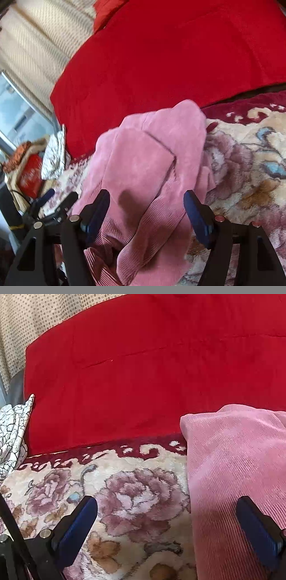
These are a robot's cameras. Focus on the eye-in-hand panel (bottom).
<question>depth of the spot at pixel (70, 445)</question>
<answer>48.0 cm</answer>
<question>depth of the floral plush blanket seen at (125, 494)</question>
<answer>24.9 cm</answer>
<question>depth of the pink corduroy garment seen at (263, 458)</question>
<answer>11.9 cm</answer>
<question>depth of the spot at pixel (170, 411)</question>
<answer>41.2 cm</answer>
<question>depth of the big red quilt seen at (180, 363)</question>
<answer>41.1 cm</answer>
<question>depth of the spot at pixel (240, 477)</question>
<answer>11.9 cm</answer>
